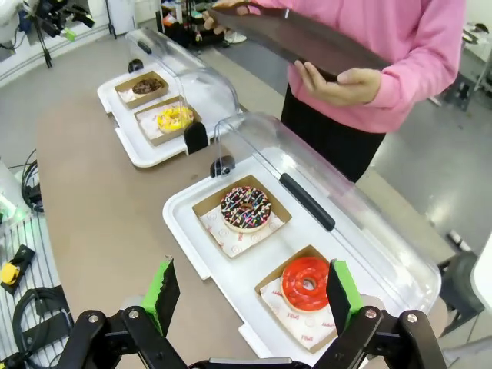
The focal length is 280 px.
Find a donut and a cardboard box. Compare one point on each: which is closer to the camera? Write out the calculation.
Donut: at (244, 207), depth ≈ 51.9 cm
Cardboard box: at (125, 86), depth ≈ 80.0 cm
Compare the depths: 51.9 < 80.0
Answer: donut
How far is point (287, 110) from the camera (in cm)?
92.3
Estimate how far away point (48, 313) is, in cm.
51.4
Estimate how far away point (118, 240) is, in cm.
50.4
